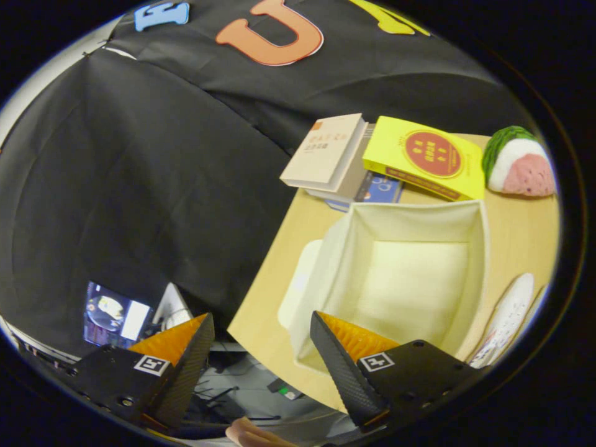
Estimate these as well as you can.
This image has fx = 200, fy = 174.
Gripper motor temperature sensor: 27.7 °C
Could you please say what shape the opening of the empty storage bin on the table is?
The opening is roughly rectangular with rounded corners.
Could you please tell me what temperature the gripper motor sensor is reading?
The gripper motor sensor is reading 27.7 °C.
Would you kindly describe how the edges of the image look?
Dark, with a circular fisheye border
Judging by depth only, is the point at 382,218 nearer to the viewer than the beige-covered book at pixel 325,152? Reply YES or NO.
YES.
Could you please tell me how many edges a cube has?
Twelve edges
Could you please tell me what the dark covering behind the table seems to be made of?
Black fabric
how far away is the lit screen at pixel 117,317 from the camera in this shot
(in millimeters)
378 mm.
